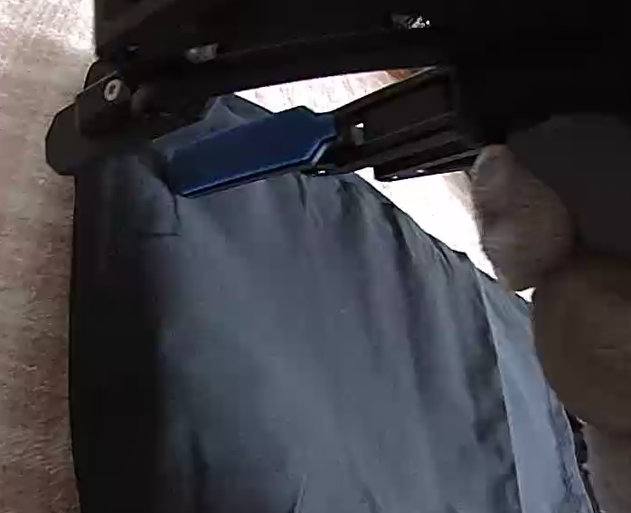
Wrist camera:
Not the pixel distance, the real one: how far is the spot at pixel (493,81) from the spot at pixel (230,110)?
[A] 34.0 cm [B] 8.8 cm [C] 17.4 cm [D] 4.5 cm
C
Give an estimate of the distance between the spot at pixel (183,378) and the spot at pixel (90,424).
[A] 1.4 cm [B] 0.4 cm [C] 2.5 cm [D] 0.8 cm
C
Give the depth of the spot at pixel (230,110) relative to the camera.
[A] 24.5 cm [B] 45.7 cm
A
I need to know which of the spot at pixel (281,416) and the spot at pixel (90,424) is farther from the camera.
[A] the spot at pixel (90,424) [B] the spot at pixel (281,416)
B
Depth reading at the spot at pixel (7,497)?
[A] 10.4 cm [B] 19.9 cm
A
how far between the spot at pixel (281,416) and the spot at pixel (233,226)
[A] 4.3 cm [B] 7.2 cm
B
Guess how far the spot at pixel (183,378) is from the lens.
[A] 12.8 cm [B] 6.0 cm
A
